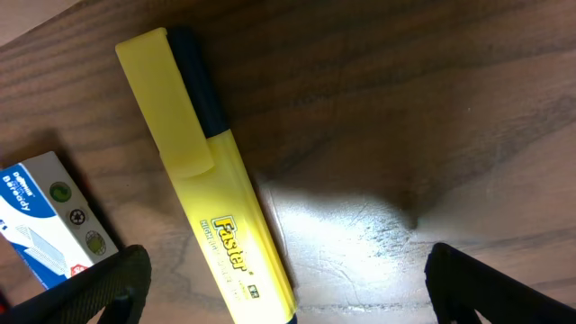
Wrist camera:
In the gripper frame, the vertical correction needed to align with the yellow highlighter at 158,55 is 0.064 m up.
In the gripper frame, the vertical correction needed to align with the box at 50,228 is 0.007 m up.
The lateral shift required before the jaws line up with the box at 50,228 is 0.083 m left.
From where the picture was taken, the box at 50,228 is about 0.103 m away.
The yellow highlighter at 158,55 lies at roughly 0.082 m from the camera.
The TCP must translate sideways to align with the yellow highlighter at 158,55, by 0.036 m left.
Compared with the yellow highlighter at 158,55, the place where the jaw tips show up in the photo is lower.
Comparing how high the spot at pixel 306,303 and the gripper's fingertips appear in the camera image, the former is lower.
